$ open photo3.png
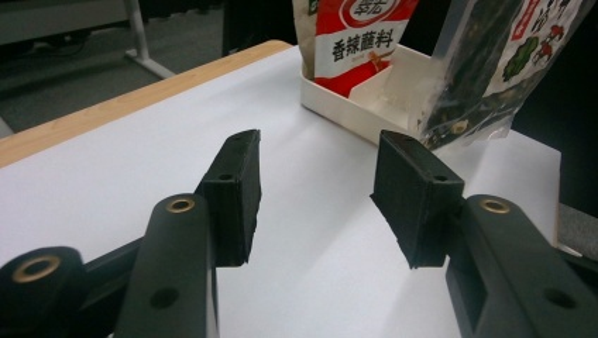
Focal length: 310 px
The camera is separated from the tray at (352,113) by forty-one centimetres.
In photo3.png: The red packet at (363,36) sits forty-two centimetres from the camera.
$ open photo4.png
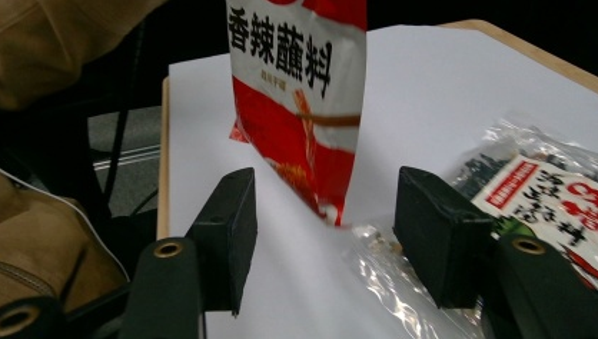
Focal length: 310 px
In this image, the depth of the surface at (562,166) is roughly twenty-seven centimetres.
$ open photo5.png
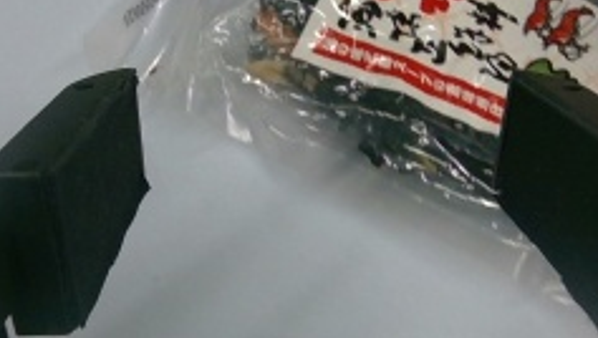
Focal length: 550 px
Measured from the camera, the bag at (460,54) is twenty-two centimetres away.
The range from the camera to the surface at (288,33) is twenty-one centimetres.
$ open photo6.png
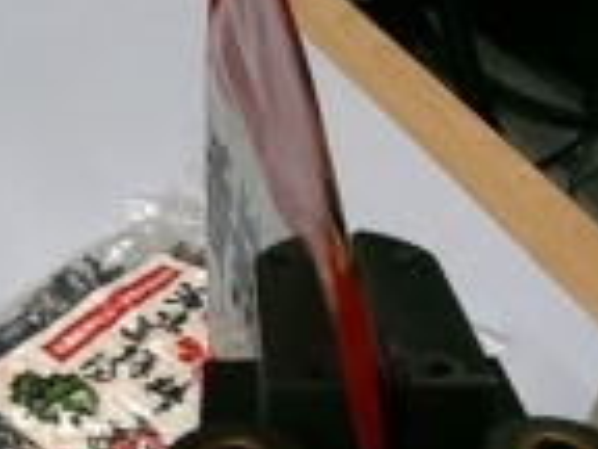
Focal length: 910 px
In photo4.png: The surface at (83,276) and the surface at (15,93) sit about twenty-three centimetres from each other.
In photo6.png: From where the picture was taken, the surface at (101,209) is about forty-eight centimetres away.
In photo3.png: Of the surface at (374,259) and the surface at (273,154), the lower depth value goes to the surface at (374,259).
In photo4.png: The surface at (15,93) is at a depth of thirty-three centimetres.
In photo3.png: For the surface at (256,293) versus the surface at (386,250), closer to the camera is the surface at (256,293).
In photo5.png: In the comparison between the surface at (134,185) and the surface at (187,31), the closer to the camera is the surface at (134,185).
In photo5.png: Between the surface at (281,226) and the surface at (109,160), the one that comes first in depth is the surface at (109,160).
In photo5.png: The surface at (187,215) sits nineteen centimetres from the camera.
